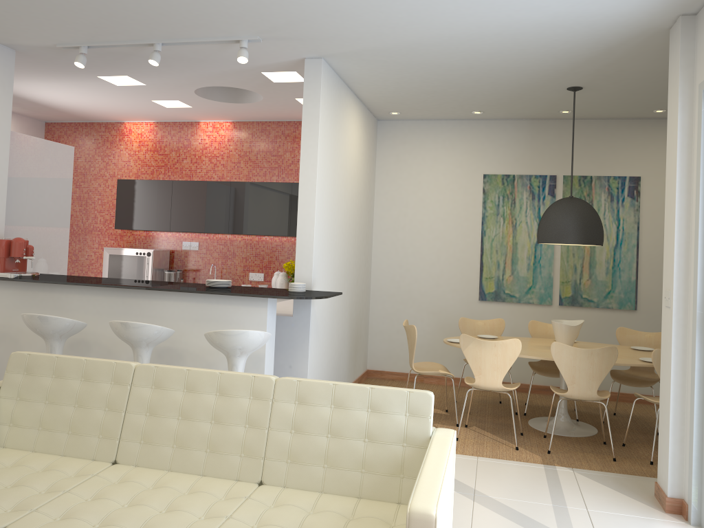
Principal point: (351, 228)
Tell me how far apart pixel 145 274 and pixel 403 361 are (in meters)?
3.43

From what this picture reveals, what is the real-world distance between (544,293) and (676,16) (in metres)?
3.73

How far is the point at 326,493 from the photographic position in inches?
110

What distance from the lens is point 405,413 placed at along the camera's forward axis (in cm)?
285

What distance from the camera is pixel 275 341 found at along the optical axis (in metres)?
5.18

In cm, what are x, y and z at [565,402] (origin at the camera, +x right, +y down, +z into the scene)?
(199, 163, 569)

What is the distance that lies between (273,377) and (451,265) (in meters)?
4.57

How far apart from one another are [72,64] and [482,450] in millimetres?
5042

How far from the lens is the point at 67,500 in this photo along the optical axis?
8.63 ft

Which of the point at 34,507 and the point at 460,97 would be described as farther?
the point at 460,97

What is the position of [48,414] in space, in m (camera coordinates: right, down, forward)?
(-1.60, 0.99, 3.22)

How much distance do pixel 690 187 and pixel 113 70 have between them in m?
5.06

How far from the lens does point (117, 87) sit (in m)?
6.56

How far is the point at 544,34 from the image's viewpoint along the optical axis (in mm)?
4415

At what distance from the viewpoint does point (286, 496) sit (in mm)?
2754

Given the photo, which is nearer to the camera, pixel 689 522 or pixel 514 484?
pixel 689 522

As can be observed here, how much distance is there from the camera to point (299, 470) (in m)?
2.86

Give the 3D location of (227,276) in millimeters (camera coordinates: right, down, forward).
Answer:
(-1626, 638, 7975)

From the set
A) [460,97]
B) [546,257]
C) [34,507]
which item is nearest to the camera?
[34,507]

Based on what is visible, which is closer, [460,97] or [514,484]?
[514,484]

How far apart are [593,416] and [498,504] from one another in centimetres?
271

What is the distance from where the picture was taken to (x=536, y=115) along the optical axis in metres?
7.01

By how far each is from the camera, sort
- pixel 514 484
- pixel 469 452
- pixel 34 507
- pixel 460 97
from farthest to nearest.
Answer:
pixel 460 97, pixel 469 452, pixel 514 484, pixel 34 507
